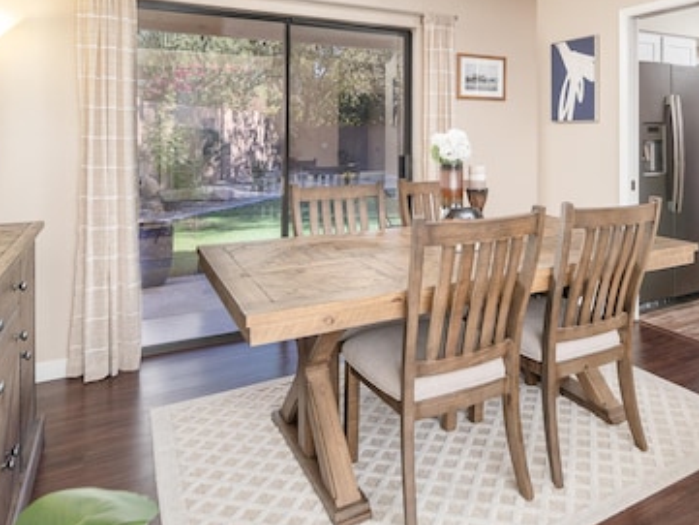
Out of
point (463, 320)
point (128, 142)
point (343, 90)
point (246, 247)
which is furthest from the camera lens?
point (343, 90)

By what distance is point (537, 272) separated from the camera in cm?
204

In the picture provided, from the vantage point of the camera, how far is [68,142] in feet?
11.4

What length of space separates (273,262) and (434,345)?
2.68ft

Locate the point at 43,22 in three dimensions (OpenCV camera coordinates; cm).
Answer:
(-161, -130, 334)

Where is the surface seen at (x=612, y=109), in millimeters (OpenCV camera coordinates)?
(1845, -1068, 3815)

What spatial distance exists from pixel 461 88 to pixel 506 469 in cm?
291

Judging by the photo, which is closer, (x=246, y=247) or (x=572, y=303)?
(x=572, y=303)

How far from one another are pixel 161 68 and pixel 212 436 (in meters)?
2.20

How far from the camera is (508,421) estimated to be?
2.10 m

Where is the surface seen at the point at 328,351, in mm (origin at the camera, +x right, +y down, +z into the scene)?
(-61, 312, 2164)

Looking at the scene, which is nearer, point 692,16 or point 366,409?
point 366,409

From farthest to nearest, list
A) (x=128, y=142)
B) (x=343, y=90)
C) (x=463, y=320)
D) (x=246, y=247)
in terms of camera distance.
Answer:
1. (x=343, y=90)
2. (x=128, y=142)
3. (x=246, y=247)
4. (x=463, y=320)

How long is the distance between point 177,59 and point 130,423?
211 cm

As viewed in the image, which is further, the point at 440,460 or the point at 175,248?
the point at 175,248

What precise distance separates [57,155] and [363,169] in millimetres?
1847

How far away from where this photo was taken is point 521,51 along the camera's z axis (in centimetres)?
445

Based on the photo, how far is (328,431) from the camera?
7.16ft

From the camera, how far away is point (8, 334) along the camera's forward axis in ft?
6.50

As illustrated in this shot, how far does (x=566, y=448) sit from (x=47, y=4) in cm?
344

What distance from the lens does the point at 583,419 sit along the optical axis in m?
2.64

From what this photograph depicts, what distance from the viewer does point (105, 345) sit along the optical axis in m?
3.52

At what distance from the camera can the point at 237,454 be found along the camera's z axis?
8.54 ft
